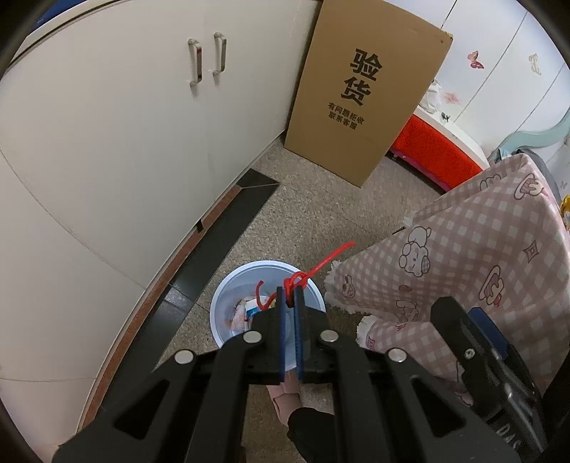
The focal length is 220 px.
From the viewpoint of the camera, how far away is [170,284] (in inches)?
25.96

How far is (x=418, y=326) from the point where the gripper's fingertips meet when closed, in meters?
0.23

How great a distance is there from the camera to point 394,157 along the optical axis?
1187 millimetres

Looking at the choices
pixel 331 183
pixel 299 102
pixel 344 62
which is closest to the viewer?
pixel 344 62

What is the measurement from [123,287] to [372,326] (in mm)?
587

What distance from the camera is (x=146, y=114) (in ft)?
0.89

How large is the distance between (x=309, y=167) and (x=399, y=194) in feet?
1.68

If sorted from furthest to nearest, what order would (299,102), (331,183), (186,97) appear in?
(331,183)
(299,102)
(186,97)

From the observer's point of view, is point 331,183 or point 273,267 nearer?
point 273,267

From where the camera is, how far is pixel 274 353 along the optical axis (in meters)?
0.07

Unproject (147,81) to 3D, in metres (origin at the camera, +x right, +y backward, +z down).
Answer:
(-0.220, -0.226, -0.248)

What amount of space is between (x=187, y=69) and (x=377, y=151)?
2.529 feet

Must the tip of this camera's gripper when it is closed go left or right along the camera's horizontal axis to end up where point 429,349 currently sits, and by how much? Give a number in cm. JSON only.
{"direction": "right", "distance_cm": 17.2}

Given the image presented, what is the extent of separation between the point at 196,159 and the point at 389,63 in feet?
2.23

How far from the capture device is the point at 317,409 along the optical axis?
1.839 ft

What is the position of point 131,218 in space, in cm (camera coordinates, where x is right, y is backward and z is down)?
(-32.8, -37.7, -4.2)

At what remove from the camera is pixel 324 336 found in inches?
3.01

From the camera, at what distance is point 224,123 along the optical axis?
511 mm

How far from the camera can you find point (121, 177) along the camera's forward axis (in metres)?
0.30

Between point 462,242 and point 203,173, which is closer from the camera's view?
point 462,242

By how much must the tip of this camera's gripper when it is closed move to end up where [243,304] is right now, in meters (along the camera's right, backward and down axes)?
(-0.127, -0.476, 0.158)

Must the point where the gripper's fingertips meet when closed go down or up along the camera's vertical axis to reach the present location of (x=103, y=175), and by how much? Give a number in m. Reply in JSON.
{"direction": "up", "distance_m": 0.138}

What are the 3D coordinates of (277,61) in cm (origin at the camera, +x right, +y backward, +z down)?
(-2.9, -51.3, -54.4)

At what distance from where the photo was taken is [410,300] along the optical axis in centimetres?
35.0

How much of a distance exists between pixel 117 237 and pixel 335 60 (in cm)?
84.2

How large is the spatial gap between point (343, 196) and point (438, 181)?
2.318ft

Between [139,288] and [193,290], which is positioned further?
[193,290]
